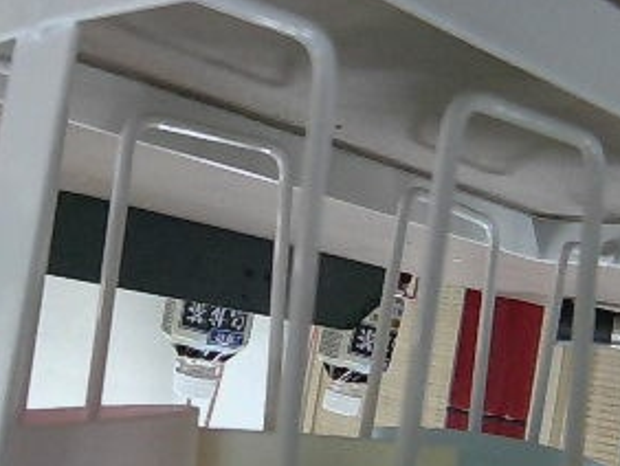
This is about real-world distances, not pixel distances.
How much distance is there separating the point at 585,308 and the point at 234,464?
81mm

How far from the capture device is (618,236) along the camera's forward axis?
1.083ft

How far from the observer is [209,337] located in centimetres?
69.9

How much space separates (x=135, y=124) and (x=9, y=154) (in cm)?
6.8

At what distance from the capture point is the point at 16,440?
16.7 centimetres

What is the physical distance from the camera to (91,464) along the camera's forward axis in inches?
6.89

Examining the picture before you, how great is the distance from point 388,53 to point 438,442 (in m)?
0.11

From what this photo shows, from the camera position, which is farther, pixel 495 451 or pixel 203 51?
pixel 495 451

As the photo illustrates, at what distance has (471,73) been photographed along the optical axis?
18.9 cm

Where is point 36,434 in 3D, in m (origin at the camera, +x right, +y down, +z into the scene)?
(-0.046, 0.034, 0.170)

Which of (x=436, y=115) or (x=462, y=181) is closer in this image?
(x=436, y=115)

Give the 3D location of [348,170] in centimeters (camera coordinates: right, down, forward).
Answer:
(1.1, -1.8, 28.8)

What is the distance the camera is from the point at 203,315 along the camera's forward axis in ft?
2.28

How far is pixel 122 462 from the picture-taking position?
0.589 feet

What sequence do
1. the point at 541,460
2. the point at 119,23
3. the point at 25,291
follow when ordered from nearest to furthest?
the point at 25,291, the point at 119,23, the point at 541,460

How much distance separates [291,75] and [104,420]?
8.1 cm

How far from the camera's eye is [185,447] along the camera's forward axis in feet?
0.65

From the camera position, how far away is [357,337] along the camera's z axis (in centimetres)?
82.2

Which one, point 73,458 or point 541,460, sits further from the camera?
point 541,460

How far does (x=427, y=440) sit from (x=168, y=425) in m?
0.09

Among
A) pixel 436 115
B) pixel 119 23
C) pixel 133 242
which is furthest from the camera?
pixel 133 242

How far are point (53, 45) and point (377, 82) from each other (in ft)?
0.25

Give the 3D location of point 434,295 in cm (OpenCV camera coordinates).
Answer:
(1.9, 1.0, 16.2)
